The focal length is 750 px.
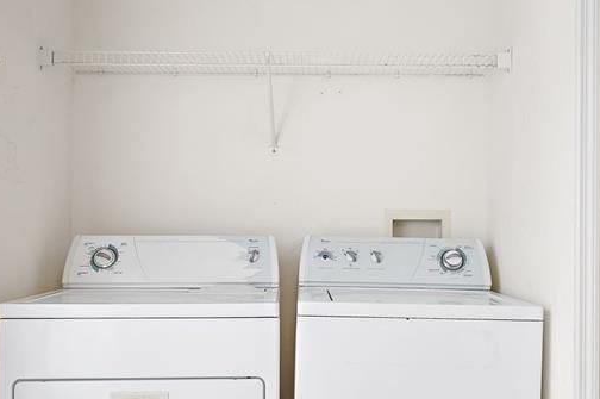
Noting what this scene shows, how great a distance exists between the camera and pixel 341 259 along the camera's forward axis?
234 centimetres

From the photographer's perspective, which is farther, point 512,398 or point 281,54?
point 281,54

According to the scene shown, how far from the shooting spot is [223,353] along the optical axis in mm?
1828

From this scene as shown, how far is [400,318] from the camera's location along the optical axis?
183 cm

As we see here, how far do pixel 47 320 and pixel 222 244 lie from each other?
0.65 meters

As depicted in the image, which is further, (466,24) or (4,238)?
(466,24)

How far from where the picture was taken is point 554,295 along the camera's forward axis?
5.98ft

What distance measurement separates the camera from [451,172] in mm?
2565

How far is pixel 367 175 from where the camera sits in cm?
257

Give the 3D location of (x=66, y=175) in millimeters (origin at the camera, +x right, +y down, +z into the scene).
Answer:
(-765, -76, 2517)

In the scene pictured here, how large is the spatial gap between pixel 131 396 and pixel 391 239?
3.13 feet

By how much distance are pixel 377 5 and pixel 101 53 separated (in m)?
0.93

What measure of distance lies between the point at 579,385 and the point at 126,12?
1.85m

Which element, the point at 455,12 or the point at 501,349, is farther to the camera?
the point at 455,12

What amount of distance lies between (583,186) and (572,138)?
0.12m

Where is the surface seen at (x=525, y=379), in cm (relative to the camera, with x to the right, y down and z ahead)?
(56, 45, 183)

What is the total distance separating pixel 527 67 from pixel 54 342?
4.73ft

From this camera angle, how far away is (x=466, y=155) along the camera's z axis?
256 cm

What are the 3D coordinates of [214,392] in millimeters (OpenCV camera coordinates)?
(-205, 468, 1817)

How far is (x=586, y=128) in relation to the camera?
168 centimetres

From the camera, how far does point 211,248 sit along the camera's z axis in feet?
7.65
